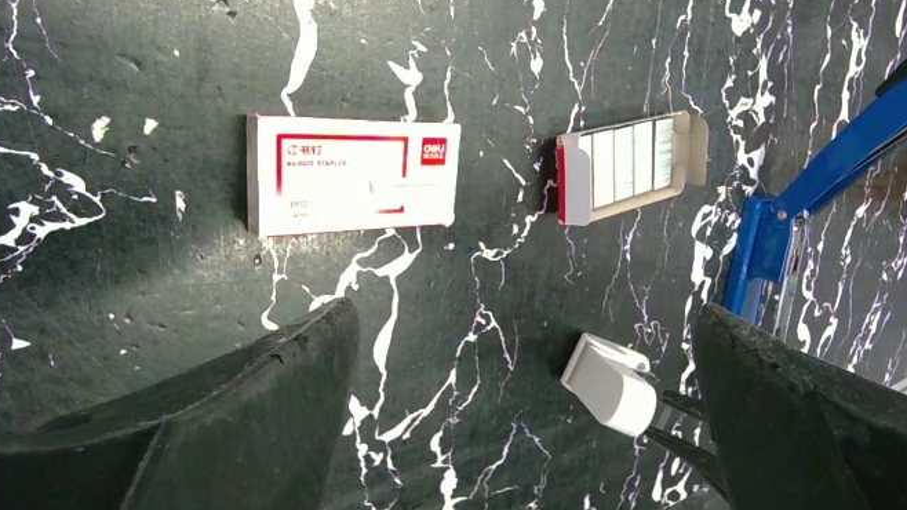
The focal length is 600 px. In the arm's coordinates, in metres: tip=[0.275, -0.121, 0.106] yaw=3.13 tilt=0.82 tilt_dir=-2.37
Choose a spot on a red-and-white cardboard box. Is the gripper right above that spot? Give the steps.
Red-and-white cardboard box: pixel (348, 174)
Going straight down, the gripper lands at: (391, 232)
Gap right in the picture ≈ -0.013 m
Gap up in the picture ≈ 0.023 m
Picture right, in the arm's axes = (cos(yaw), sin(yaw)) = (cos(3.13), sin(3.13)) = (-1.000, 0.012)
Picture up, in the arm's axes = (-sin(yaw), cos(yaw)) = (-0.012, -1.000)
Move = gap right × picture right + gap up × picture up = -0.013 × (-1.000, 0.012) + 0.023 × (-0.012, -1.000) = (0.013, -0.023) m
New position = tip + move = (0.275, -0.121) + (0.013, -0.023) = (0.288, -0.144) m
Length of the move = √(0.013² + (-0.023)²) = 0.026 m
Lined up (within 0.02 m)? 0.026 ≥ 0.02, so no
